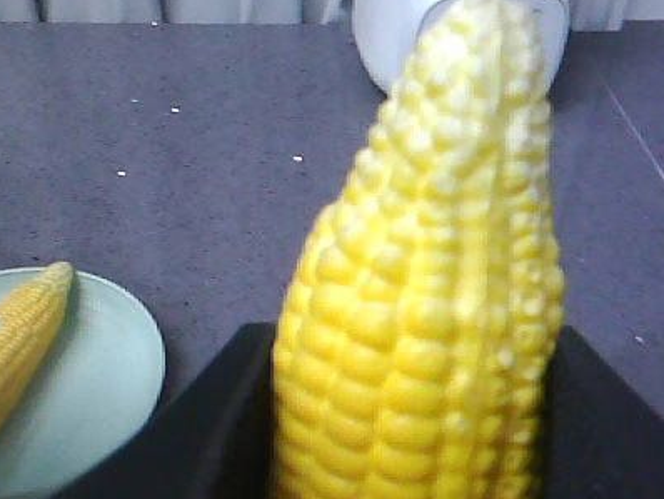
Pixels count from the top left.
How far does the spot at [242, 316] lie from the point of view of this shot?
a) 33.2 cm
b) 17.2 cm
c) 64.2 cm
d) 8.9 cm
c)

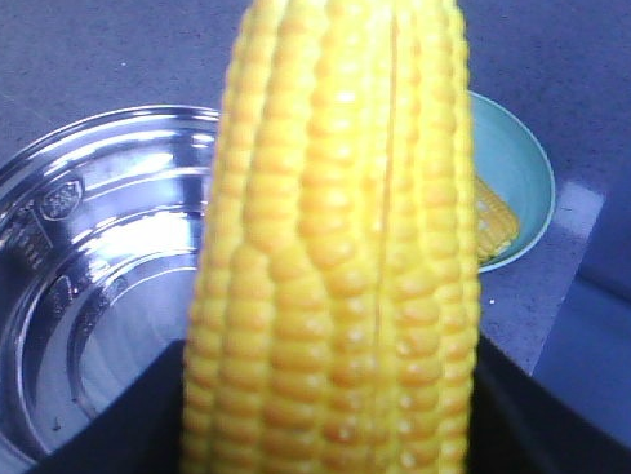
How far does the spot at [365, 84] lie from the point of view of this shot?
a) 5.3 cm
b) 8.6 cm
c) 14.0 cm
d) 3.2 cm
b)

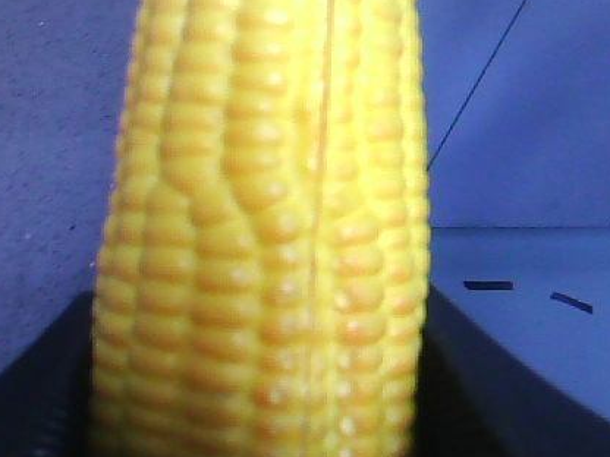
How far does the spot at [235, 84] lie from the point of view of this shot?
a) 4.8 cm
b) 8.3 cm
b)

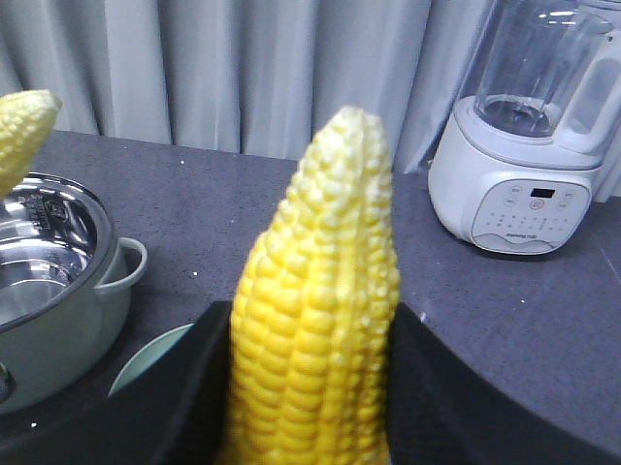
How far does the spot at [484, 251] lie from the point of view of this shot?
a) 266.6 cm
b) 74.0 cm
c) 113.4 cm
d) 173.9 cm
b)

